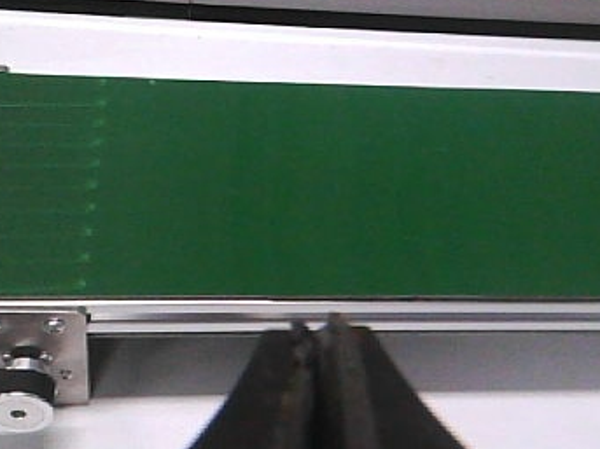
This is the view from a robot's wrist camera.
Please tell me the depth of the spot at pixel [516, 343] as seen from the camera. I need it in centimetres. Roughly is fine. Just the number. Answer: 45
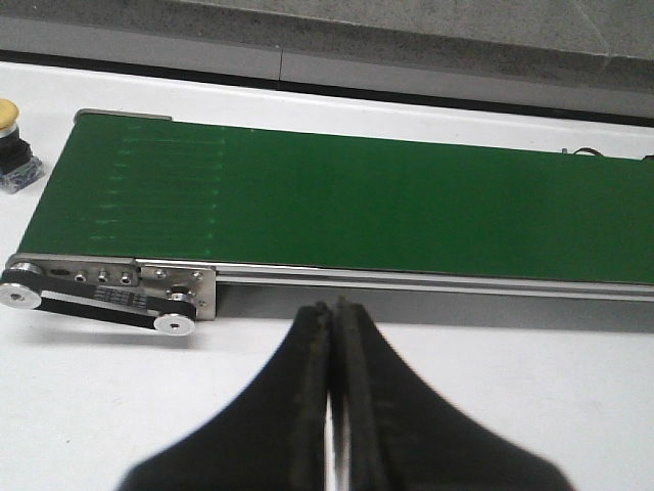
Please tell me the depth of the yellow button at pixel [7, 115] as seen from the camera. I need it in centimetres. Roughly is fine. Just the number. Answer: 41
